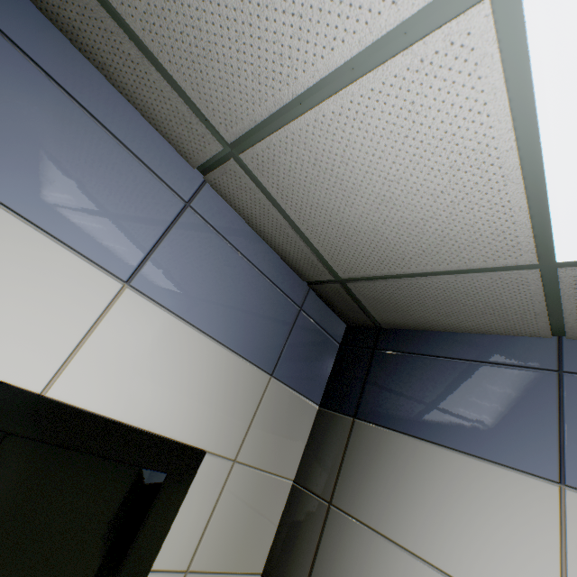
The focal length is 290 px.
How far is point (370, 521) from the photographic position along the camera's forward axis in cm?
153

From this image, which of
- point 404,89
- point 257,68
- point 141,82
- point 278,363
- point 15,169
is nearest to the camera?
point 404,89

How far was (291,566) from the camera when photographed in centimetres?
163

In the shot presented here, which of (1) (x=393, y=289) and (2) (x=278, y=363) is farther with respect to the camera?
(2) (x=278, y=363)

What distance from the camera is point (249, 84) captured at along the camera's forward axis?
101 cm

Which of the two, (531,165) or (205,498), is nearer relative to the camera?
(531,165)

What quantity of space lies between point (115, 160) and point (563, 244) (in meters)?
1.80

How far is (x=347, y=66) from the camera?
86 centimetres

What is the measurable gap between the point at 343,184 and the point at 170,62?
78 centimetres

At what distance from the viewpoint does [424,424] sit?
64.6 inches

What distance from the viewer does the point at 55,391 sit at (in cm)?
108

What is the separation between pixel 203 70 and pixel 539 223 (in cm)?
132

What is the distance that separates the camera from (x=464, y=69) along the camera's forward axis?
0.75m

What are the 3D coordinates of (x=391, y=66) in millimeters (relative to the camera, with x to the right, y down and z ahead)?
(288, -619, 804)

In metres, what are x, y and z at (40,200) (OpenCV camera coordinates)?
(-0.92, -0.33, 1.07)

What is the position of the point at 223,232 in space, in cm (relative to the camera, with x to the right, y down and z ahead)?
(-37, -32, 161)

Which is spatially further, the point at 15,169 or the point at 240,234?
the point at 240,234

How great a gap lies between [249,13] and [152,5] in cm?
35

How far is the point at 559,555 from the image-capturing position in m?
1.10

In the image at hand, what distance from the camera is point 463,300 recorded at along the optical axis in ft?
5.05

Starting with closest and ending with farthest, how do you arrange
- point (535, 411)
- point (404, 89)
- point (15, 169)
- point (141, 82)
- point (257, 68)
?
point (404, 89), point (257, 68), point (15, 169), point (141, 82), point (535, 411)

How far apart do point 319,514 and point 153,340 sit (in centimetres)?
141

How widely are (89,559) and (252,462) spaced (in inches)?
31.5
